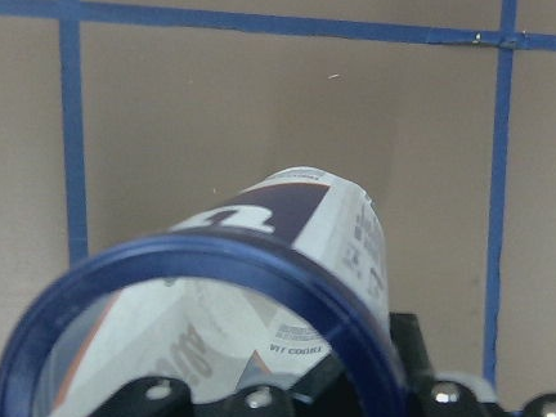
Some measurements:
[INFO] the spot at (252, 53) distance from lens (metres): 0.328
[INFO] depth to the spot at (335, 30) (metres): 0.335
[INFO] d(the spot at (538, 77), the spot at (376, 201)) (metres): 0.134
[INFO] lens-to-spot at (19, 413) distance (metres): 0.133
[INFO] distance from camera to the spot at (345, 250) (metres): 0.148
